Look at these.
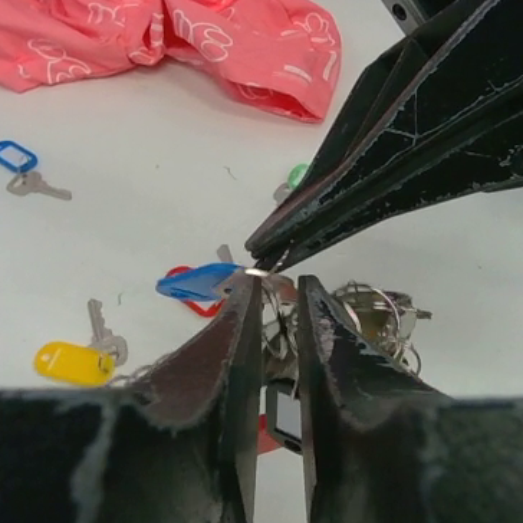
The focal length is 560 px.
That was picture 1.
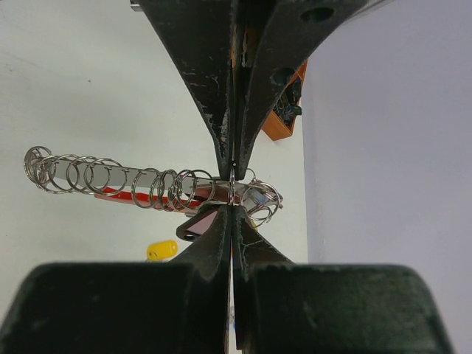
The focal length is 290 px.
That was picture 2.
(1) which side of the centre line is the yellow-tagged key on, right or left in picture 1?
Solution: Left
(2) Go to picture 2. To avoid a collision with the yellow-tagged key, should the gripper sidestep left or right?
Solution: Right
